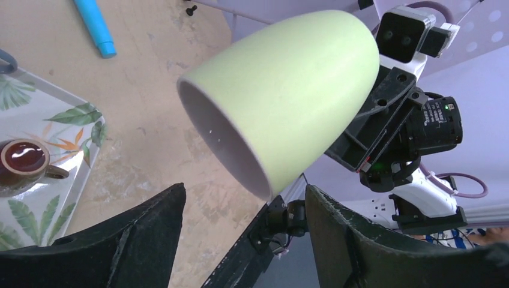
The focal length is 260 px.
**Question:** If the brown mug at (25, 166) were slid straight up to the top edge of the photo, would it still be in the right half?
**Answer:** no

**Question:** Were the two exactly the same model, which would appear bigger in this gripper's view, the brown mug at (25, 166) or the light green mug at (272, 97)?
**Answer:** the light green mug

**Question:** In a top-bottom mirrored copy of this photo, which side shows the brown mug at (25, 166), right or left?
**Answer:** left

**Question:** In OpenGL-style texture coordinates with v = 0 at the bottom of the image, which has the greater v, the light green mug at (272, 97) or the brown mug at (25, 166)?
**Answer:** the light green mug

**Question:** With image rows numbered from the top starting at zero, is the row number of the light green mug at (272, 97) smaller than that of the brown mug at (25, 166)?
**Answer:** yes

